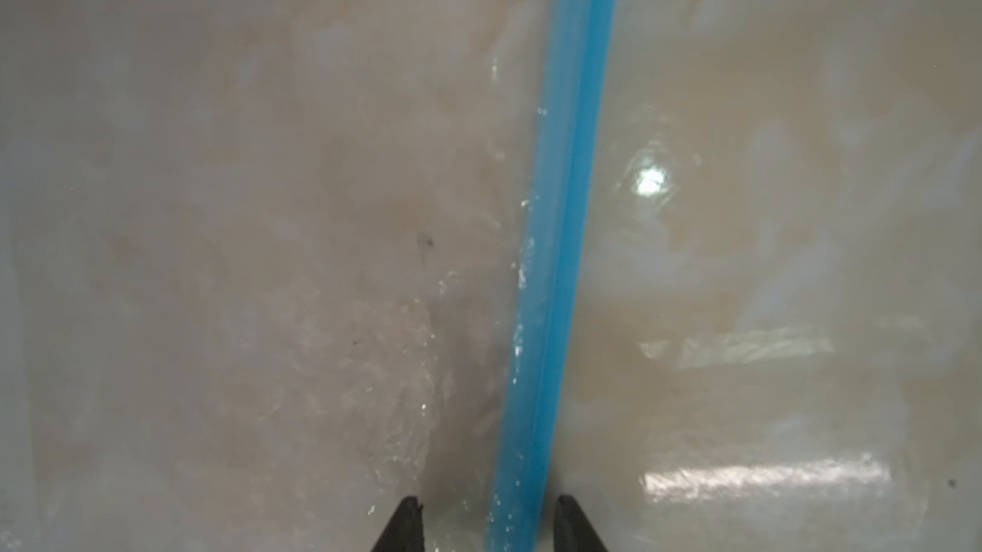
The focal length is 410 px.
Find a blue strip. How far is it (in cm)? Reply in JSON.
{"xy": [562, 136], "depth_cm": 7.9}
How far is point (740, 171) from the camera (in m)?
0.08
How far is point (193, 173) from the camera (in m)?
0.09
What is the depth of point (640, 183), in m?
0.08
